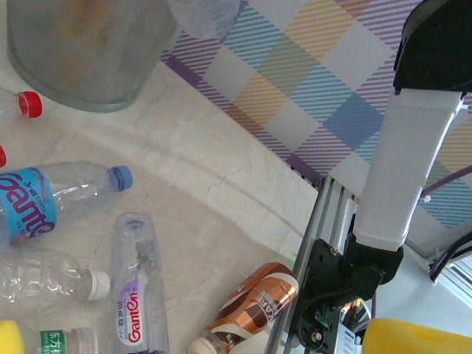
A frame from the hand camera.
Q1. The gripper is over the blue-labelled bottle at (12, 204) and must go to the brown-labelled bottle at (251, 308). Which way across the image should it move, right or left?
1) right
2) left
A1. 1

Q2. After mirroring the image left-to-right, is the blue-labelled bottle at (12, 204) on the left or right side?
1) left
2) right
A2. 2

